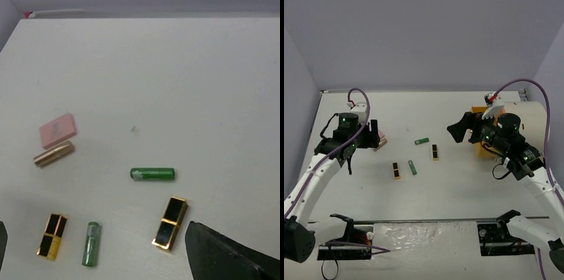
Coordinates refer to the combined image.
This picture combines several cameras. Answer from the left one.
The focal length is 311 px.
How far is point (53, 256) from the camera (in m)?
0.51
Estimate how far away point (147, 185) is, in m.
0.49
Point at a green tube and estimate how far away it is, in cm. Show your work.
Location: (90, 245)
Opposite edges: (89, 266), (96, 222)
Span in pixels = √((96 - 89)² + (266 - 222)²) = 45 px
Physical span ≈ 7.0 cm
Depth = focal length · physical span / span in pixels = 311 · 7.0 / 45 = 48.4 cm
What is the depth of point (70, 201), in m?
0.54
